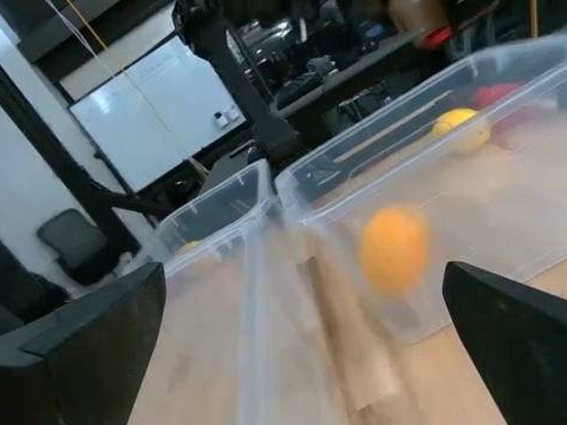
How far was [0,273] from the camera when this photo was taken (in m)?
2.287

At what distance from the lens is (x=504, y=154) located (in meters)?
0.258

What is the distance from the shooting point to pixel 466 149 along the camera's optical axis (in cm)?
24.8

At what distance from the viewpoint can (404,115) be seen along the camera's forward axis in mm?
415

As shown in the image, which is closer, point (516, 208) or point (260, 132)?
point (516, 208)

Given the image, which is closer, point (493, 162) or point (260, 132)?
point (493, 162)

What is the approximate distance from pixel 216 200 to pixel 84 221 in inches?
135.79

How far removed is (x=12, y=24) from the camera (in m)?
3.218

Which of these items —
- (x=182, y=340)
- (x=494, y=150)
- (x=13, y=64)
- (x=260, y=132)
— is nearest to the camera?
(x=494, y=150)

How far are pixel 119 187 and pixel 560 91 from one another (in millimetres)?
3578

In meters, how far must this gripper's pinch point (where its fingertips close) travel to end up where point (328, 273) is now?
0.391

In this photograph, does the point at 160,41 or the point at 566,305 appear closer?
the point at 566,305

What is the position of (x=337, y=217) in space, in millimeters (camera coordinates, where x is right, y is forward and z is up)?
(35, 253, -4)

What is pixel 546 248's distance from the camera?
11.76 inches

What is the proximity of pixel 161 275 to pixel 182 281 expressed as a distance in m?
0.251

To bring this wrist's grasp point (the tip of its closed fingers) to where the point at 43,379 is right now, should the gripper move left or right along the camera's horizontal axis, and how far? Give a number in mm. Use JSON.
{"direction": "left", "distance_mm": 45}

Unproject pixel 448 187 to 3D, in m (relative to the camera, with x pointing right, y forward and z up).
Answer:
(0.111, 0.261, 0.017)

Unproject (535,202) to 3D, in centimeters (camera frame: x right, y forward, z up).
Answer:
(18.2, 27.9, 0.7)

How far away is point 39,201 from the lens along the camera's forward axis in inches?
132.76

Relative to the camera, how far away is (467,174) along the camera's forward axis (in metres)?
0.259

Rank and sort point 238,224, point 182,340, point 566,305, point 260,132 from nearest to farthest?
point 566,305
point 238,224
point 182,340
point 260,132

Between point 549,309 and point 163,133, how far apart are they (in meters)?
3.422

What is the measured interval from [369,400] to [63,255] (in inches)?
145.16

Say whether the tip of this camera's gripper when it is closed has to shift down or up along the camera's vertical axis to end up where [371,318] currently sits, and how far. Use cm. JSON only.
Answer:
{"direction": "down", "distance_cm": 8.3}

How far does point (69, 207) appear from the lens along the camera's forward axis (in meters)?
3.469

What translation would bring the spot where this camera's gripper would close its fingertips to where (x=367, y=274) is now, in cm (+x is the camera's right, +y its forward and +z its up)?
(5.3, 17.4, -2.7)

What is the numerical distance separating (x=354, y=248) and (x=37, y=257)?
3.838 meters
